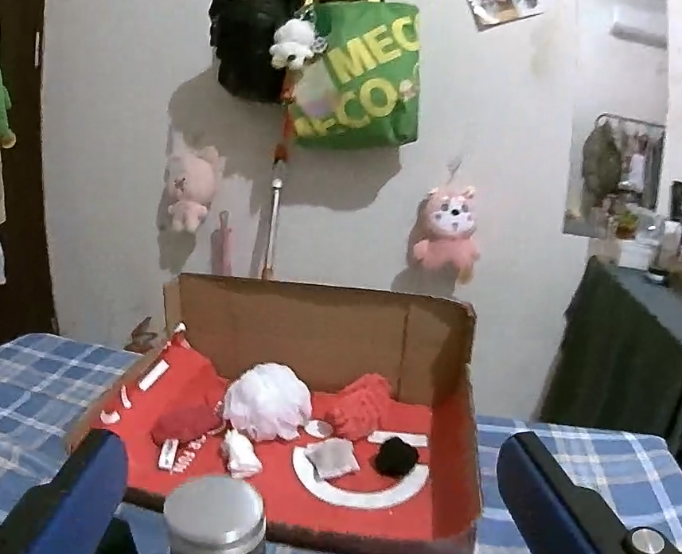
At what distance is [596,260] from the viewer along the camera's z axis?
1255mm

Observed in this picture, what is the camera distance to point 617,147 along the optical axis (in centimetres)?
120.3

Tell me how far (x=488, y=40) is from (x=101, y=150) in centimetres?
127.1

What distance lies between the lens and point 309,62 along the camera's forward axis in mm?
1119

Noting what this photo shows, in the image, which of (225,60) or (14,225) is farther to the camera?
(14,225)

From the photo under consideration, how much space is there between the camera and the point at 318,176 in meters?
1.39

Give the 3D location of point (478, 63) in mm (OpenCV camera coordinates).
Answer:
(382, -585, 1221)

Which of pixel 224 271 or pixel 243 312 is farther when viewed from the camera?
pixel 224 271

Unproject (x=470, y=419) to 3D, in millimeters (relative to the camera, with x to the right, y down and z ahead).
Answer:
(124, 133, 439)

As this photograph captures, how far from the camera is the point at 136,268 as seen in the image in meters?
1.59

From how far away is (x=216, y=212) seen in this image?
1481 millimetres

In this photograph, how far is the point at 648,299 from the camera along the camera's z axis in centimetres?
93.8

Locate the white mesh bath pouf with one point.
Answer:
(269, 401)

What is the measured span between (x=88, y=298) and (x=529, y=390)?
5.208 ft

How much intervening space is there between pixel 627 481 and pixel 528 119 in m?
1.05

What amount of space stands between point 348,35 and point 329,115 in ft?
0.68

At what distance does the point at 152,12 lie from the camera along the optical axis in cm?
132.8

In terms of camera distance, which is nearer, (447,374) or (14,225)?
(447,374)
